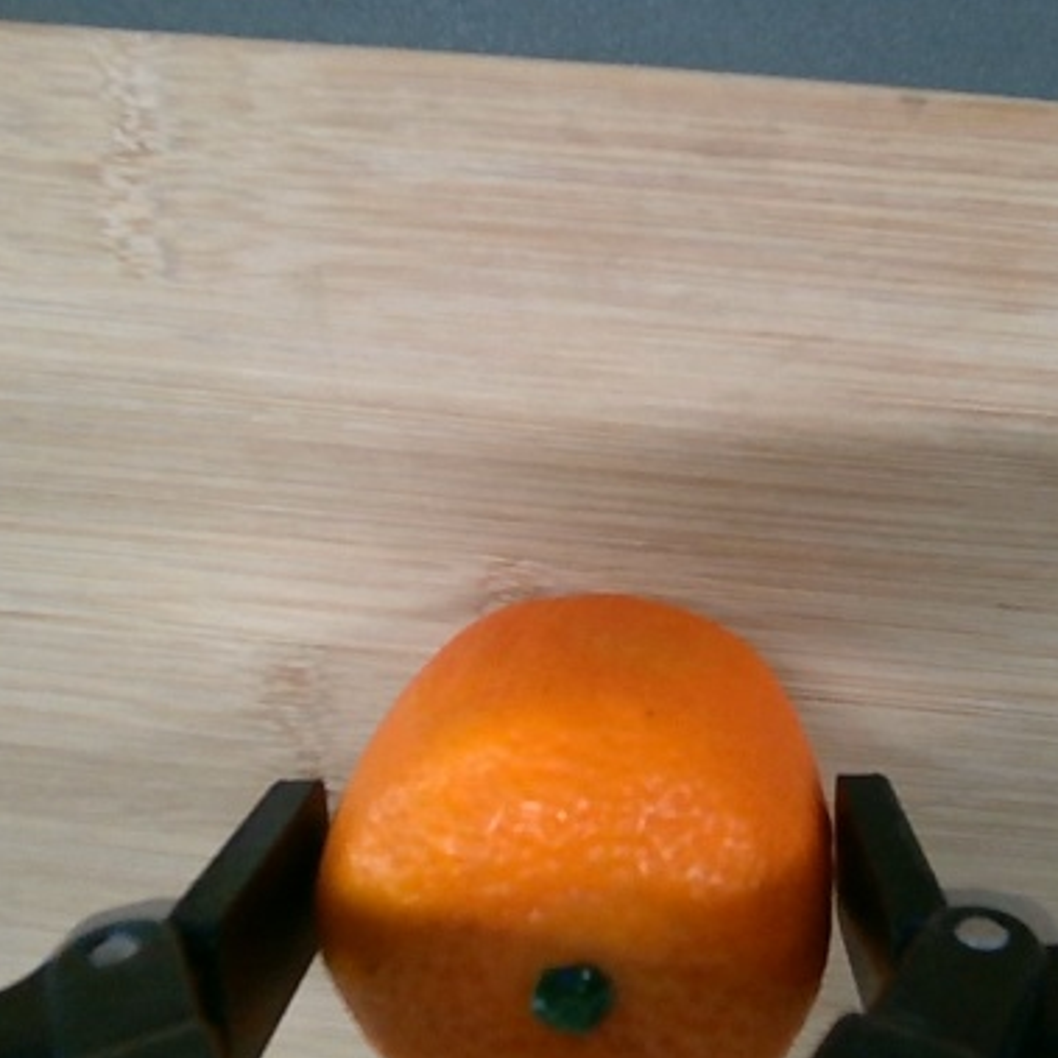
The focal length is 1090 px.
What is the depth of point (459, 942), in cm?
11.9
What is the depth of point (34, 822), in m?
0.185
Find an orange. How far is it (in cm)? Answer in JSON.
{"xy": [573, 897], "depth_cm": 11.7}
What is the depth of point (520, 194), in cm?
15.5
